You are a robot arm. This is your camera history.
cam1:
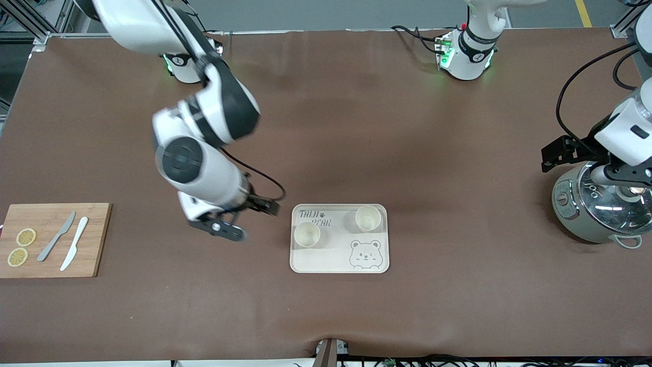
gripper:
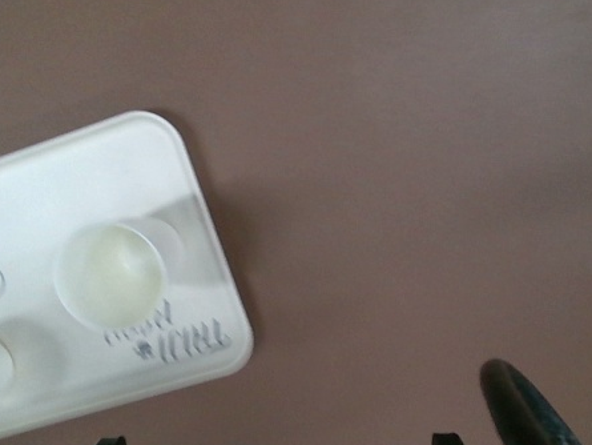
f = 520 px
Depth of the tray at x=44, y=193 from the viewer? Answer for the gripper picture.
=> approximately 421 mm
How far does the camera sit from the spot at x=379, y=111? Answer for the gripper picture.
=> approximately 391 mm
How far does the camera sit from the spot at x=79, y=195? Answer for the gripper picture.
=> approximately 419 mm
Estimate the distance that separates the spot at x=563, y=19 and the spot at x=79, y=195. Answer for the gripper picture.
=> approximately 389 mm
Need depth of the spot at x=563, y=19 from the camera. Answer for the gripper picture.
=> approximately 370 mm
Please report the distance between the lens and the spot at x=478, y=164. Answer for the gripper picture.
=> approximately 391 mm
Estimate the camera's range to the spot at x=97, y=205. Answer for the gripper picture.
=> approximately 419 mm
